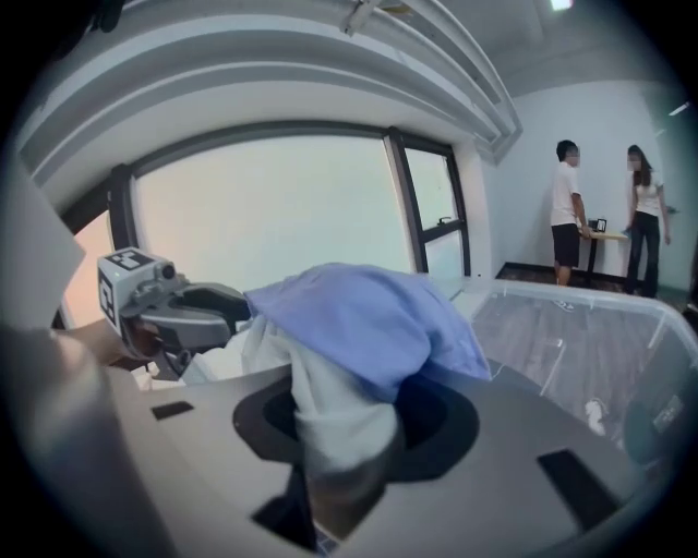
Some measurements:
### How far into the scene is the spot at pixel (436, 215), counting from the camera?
141.2 centimeters

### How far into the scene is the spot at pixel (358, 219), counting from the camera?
101.2 centimeters

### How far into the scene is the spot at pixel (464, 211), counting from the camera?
156.6 centimeters

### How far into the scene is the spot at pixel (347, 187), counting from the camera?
94.7 centimeters

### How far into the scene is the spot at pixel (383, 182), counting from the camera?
107.6 centimeters

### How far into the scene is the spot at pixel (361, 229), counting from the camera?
103.3 centimeters

